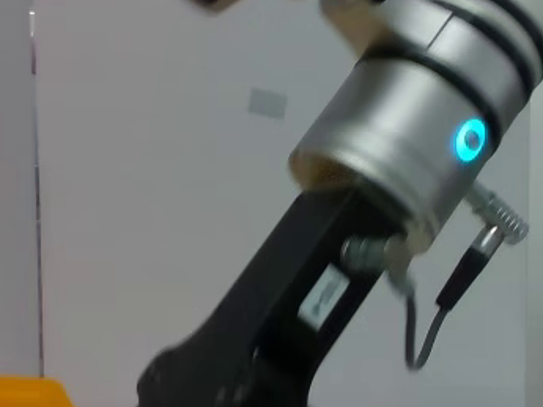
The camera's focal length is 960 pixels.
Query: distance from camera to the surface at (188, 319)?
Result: 79.6 centimeters
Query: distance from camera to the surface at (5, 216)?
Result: 80.9 centimeters
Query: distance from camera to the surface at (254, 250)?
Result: 77.9 centimeters
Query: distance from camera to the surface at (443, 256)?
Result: 74.3 centimeters
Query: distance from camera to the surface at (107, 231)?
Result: 81.0 centimeters
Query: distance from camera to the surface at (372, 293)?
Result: 75.4 centimeters
